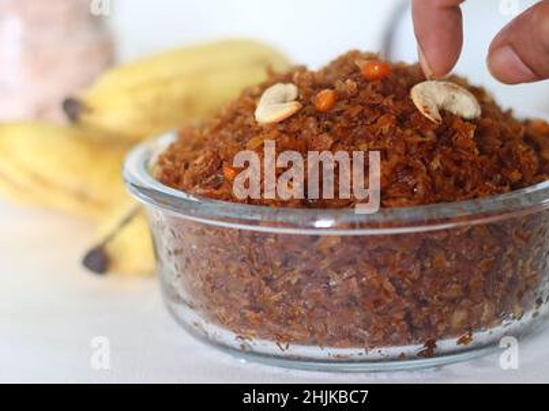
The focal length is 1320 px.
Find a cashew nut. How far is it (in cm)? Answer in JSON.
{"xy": [444, 101], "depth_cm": 46.3}
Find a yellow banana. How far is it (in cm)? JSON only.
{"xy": [173, 89], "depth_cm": 63.0}
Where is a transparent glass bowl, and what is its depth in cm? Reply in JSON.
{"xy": [365, 271], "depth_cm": 43.2}
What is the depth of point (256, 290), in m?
0.45
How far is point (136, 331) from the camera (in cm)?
49.7
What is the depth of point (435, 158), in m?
0.44
